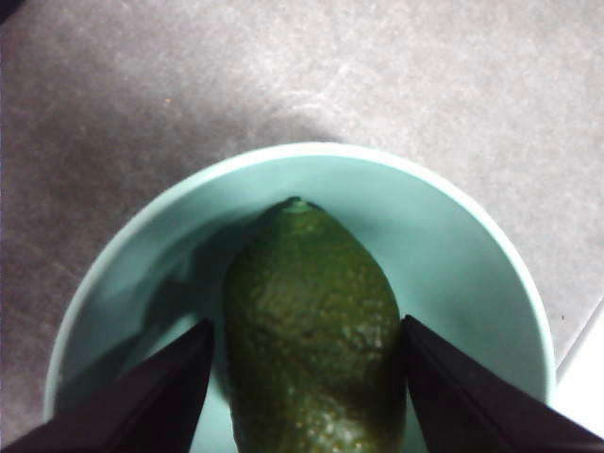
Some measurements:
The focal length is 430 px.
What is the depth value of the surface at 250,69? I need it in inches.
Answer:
6.3 in.
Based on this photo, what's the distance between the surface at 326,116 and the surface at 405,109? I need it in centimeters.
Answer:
3.3 cm.
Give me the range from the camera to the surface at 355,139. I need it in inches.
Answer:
6.5 in.
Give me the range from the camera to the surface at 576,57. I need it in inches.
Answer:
7.3 in.
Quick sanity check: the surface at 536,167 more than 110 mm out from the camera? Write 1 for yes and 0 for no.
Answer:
1
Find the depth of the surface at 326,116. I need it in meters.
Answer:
0.164 m.
